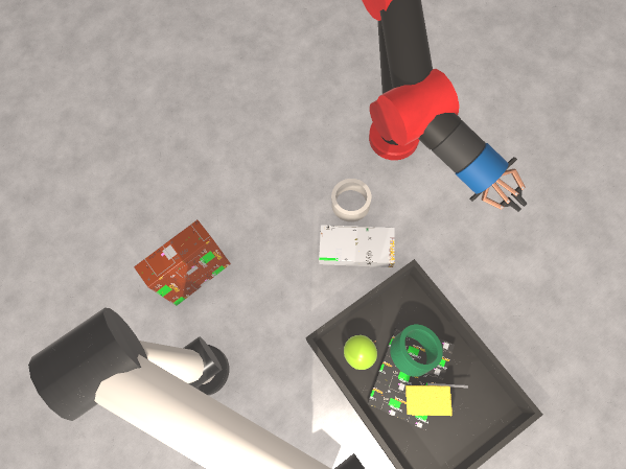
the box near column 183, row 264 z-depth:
105.1 centimetres
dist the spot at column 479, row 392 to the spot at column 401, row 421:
18.0 centimetres
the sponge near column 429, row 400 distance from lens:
104.0 centimetres
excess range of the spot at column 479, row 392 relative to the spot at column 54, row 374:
59.9 centimetres
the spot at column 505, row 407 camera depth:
110.2 centimetres
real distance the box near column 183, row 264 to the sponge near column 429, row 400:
57.6 centimetres
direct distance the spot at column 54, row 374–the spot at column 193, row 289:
68.5 centimetres
